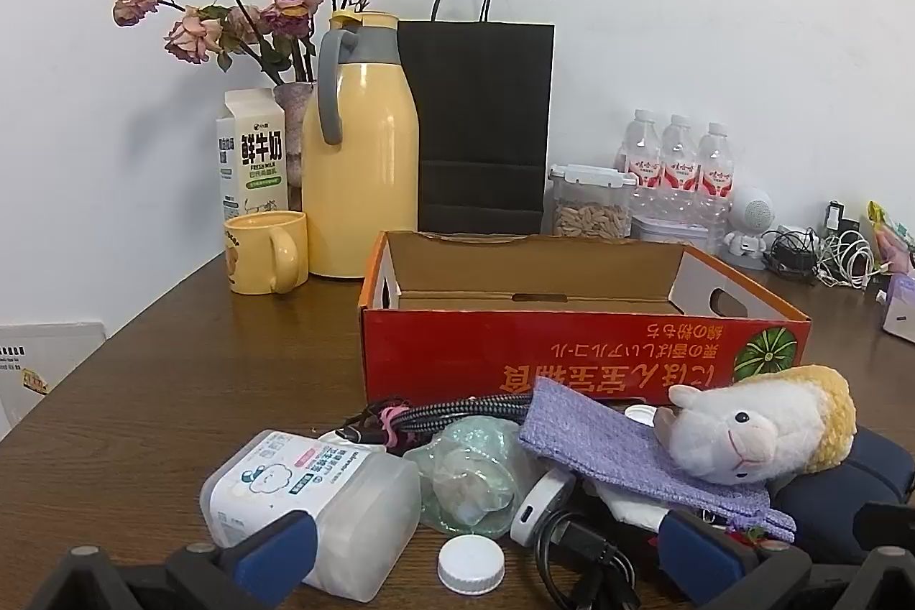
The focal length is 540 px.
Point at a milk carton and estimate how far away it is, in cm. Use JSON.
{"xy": [250, 127], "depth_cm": 57.3}
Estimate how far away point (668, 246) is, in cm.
55.1
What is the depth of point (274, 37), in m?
0.57
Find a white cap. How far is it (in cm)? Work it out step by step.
Position in the image: (470, 562)
Edge pixels: (438, 565), (504, 565)
Apparent size = 504 - 438 = 66 px
Physical size ≈ 2.9 cm
Distance from the camera = focal length × physical size / apparent size = 540 × 2.9 / 66 = 23.7 cm
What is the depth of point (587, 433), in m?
0.26
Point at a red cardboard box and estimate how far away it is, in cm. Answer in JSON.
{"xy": [458, 315], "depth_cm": 31.9}
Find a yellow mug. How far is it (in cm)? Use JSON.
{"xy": [267, 247], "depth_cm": 51.8}
